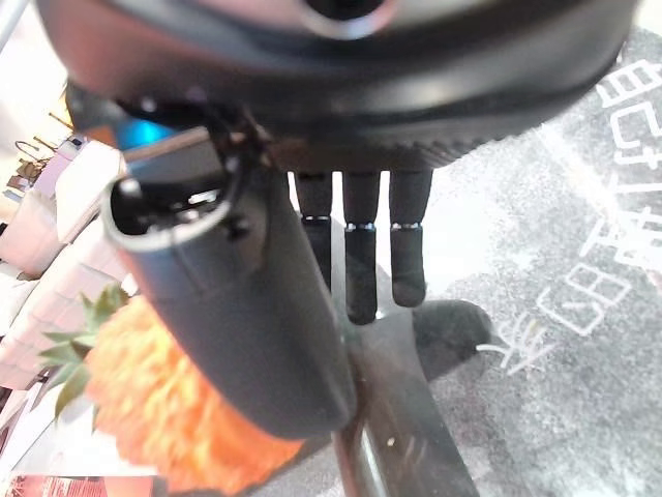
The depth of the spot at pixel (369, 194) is 116 mm.
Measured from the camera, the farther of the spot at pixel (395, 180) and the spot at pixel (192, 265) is the spot at pixel (395, 180).
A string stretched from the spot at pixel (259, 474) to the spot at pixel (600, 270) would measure 121 mm.
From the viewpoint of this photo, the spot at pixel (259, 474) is 85 mm away.
